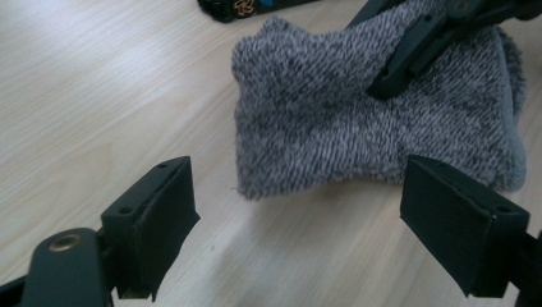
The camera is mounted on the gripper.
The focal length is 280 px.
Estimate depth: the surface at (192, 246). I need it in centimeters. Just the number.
13.3

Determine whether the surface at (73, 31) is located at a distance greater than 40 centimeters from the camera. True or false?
False.

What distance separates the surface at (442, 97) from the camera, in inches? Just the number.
5.2

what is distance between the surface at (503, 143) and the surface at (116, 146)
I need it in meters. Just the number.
0.201

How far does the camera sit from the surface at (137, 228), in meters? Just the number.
0.065

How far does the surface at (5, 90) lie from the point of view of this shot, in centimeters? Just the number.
19.4

